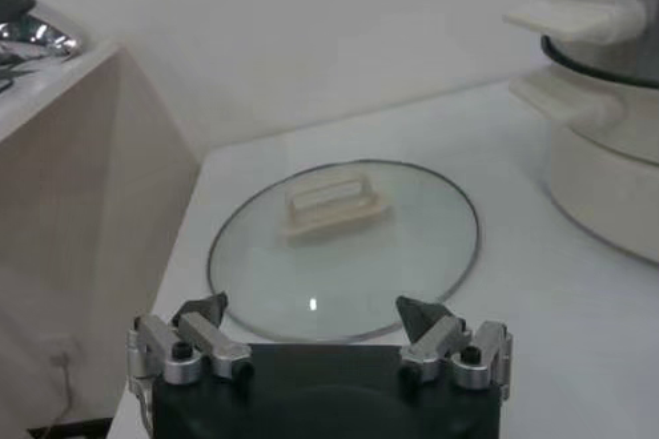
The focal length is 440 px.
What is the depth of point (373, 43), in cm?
64.8
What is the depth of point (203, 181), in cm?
64.1
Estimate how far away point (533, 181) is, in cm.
45.7
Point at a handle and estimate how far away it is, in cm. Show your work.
Location: (575, 16)
Edges: (515, 9), (646, 26)
Size in pixels = sqrt((646 - 515)^2 + (26 - 9)^2) = 132 px
Physical size ≈ 8.3 cm
Depth = focal length * physical size / size in pixels = 440 * 8.3 / 132 = 27.7 cm
